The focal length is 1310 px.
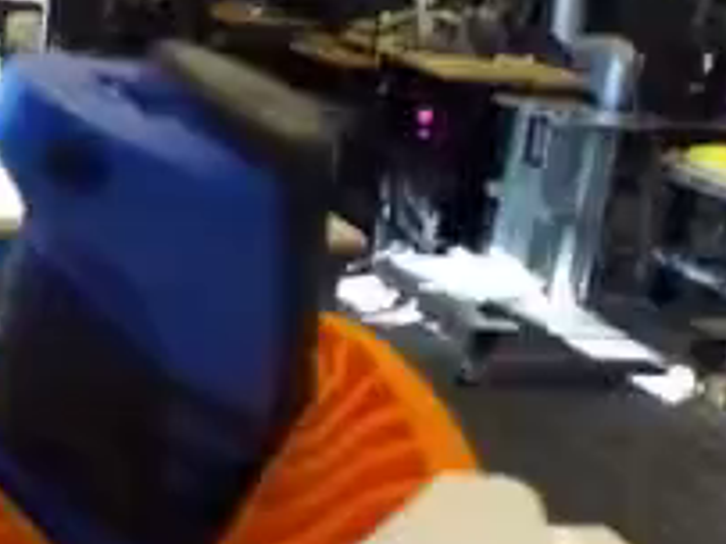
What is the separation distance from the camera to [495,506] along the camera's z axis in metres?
0.157

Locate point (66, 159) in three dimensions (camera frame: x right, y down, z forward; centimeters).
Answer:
(-3.5, -1.3, 15.3)

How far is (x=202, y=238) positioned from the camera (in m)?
0.153

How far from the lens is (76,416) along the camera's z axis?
0.525ft

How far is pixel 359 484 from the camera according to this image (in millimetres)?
160

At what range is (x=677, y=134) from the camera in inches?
196.10

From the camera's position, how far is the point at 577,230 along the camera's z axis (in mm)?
4887

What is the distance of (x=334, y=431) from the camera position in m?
0.166

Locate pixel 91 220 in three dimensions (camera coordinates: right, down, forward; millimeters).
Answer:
(-32, -6, 154)

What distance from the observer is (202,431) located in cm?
16.0

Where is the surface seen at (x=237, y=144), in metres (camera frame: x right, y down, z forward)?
(-0.015, -0.015, 0.152)

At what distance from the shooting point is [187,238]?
6.05 inches
